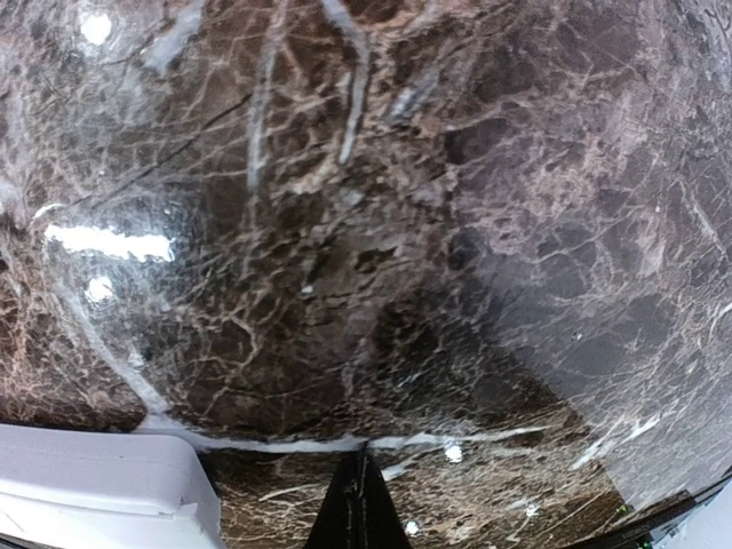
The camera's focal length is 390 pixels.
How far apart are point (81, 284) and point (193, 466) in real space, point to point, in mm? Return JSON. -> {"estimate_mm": 47}
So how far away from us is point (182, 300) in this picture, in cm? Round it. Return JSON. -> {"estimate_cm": 7}
